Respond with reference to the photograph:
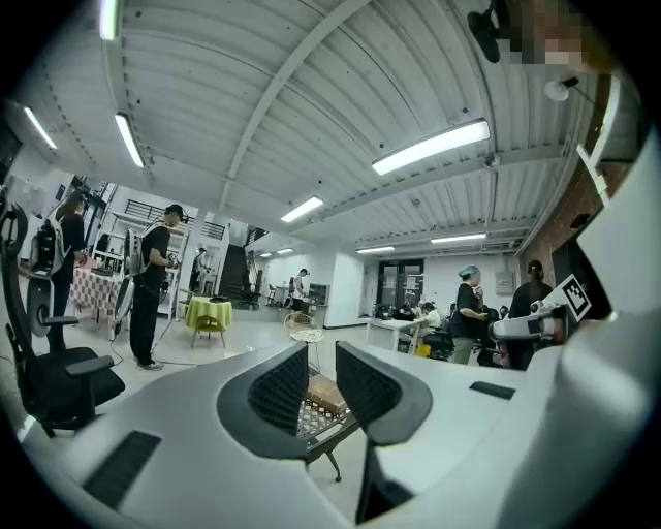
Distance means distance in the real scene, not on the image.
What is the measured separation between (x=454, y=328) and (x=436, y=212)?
224.7 centimetres

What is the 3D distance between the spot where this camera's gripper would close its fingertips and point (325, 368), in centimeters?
241.0

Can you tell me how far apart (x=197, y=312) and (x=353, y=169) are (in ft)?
9.45

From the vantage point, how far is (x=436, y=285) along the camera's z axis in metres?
4.51

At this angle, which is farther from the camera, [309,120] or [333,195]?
[333,195]

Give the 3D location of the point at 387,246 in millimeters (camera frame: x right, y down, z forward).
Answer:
(1629, -502, 4004)

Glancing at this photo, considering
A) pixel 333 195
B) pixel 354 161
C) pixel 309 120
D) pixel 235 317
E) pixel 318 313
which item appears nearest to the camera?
pixel 309 120

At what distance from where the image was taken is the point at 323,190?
257.6 cm

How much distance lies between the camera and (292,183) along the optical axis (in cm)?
246.0

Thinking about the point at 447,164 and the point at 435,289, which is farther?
the point at 435,289

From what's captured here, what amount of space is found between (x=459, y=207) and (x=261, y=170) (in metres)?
3.48

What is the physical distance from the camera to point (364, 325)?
16.702 ft

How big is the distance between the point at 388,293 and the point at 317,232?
3.38 metres

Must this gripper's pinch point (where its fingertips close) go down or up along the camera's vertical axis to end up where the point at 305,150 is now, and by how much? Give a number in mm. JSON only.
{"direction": "up", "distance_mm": 1539}

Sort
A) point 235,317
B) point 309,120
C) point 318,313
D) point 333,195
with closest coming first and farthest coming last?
point 309,120 → point 333,195 → point 235,317 → point 318,313

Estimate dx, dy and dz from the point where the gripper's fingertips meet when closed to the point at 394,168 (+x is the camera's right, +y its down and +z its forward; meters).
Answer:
(0.700, -1.073, 1.312)

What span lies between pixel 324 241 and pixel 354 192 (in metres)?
2.56

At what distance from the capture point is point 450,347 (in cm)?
200.3

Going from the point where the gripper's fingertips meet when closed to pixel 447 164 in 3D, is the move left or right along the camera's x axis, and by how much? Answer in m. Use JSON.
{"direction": "right", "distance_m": 1.540}

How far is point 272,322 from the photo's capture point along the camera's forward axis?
398.6 centimetres

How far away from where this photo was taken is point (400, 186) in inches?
79.31

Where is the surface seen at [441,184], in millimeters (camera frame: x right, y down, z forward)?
(1714, -1211, 1873)

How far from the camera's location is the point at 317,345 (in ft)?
9.50

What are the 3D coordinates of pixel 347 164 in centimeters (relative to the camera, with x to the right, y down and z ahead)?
(28.1, -137.7, 191.2)

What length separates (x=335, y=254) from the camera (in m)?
4.57

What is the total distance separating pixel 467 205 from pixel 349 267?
3521 mm
